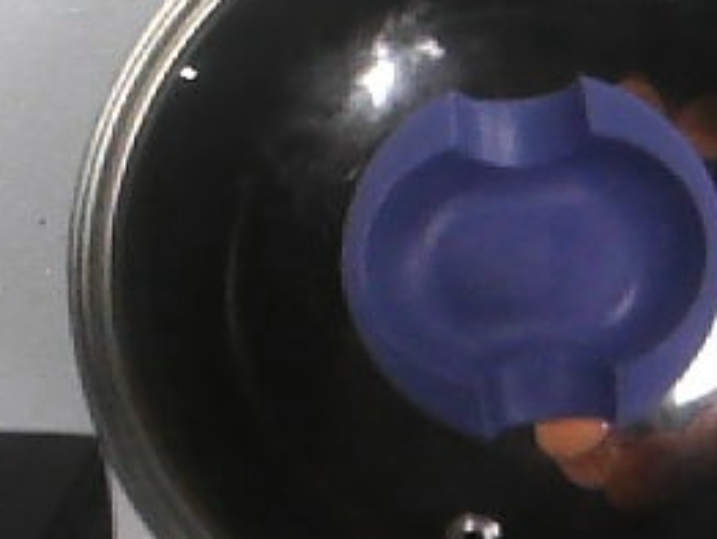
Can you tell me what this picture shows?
A rounded blue piece with a hollow middle and two notches sits over a dark, shiny round surface with a silvery metal rim, with orange-brown patches near it.
Compute the depth of the surface at (518, 231) in camera coordinates. Report lengths in centimeters. No need to be exact.
approximately 21 centimeters
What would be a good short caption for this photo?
Blue ashtray-shaped piece on dark glass
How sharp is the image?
It's rather soft and grainy, with little fine detail.
So how far away from us is the lid at pixel (515, 264) in this picture (centimeters)? No need to be exact.
approximately 21 centimeters
If I'm looking through this camera, how far away is the surface at (34, 307) (centimeters)? No need to be exact.
approximately 36 centimeters
